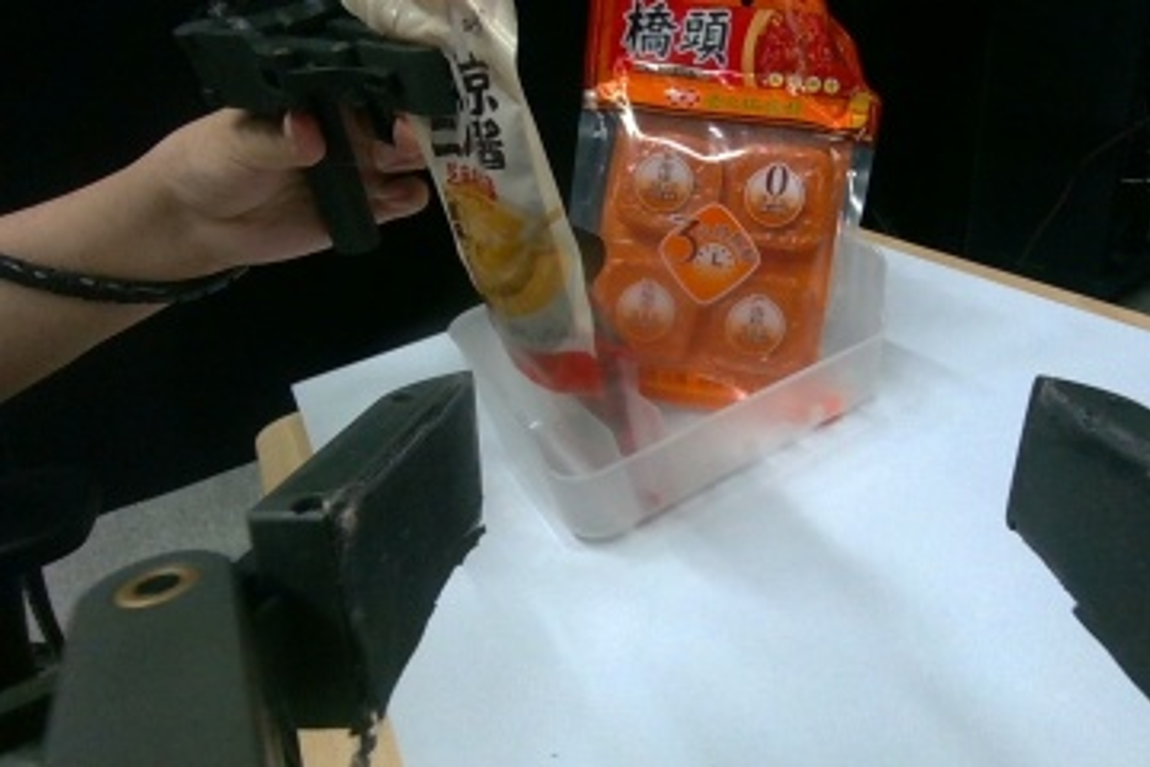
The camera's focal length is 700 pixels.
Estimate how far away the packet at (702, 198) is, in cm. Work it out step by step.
Actual span ≈ 17.6 cm
Endpoints: (576, 185), (856, 214)
Span in the image = sqrt((856 - 576)^2 + (214 - 185)^2) = 281 px
Distance from the camera = focal length * actual span / span in the image = 700 * 17.6 / 281 = 43.8 cm
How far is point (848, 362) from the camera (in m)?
0.397
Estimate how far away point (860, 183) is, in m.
0.426
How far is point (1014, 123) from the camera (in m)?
1.454
